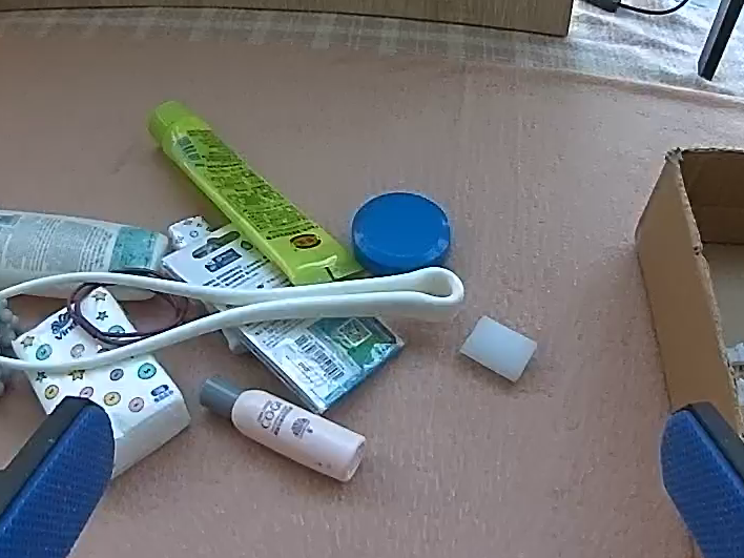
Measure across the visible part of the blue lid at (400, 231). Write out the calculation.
True size ~ 5.1 cm
Opposite edges: (350, 240), (450, 223)
Apparent size = sqrt((450 - 350)**2 + (240 - 223)**2) = 101 px
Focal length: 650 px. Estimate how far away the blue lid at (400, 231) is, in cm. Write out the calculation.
Distance = focal length * true size / apparent size = 650 * 5.1 / 101 = 32.8 cm
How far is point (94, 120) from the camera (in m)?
0.392
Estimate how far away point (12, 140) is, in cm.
38.0
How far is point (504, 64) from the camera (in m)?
0.432
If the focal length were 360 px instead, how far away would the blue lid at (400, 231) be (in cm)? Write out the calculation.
Distance = focal length * true size / apparent size = 360 * 5.1 / 101 = 18.2 cm
